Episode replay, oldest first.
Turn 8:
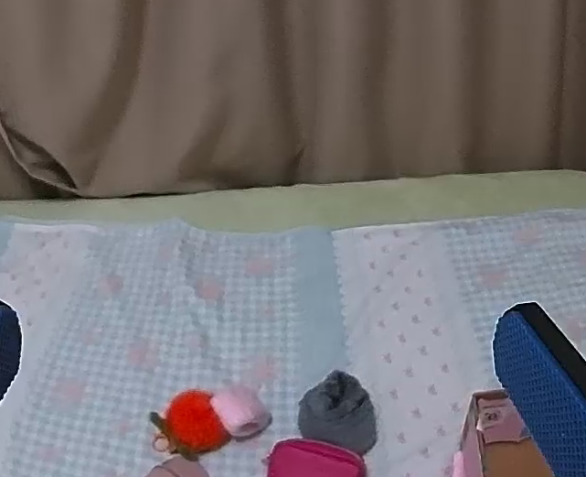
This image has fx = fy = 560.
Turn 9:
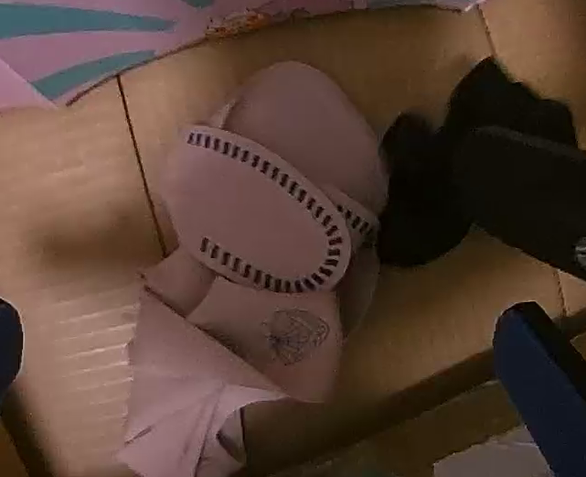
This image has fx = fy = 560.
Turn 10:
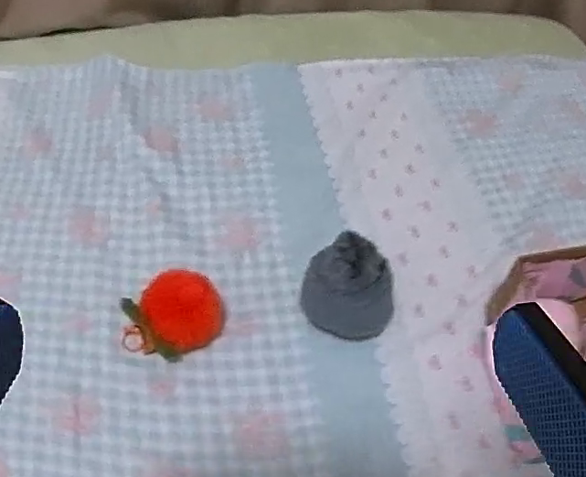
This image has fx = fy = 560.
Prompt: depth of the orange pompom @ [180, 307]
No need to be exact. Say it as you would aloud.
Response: forty-nine centimetres

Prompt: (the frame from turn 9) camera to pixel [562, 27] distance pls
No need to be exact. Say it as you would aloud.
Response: seventeen centimetres

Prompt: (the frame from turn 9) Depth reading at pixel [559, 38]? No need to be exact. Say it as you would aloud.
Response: seventeen centimetres

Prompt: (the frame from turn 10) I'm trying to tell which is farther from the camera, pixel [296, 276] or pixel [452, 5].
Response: pixel [452, 5]

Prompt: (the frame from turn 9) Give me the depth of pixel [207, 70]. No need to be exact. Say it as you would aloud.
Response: sixteen centimetres

